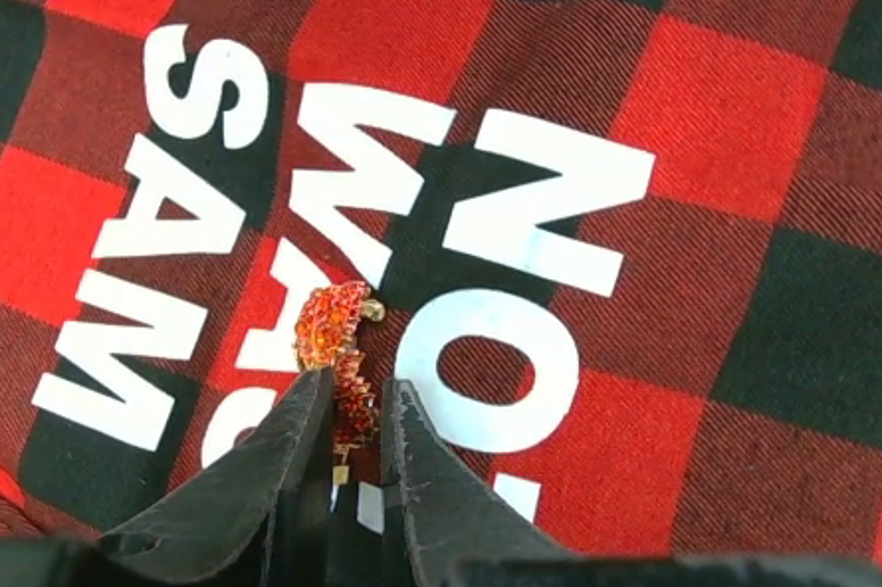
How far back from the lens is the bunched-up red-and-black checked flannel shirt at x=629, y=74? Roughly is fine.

Its depth is about 17 centimetres.

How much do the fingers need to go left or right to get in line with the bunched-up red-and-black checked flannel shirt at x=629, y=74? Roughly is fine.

6 centimetres right.

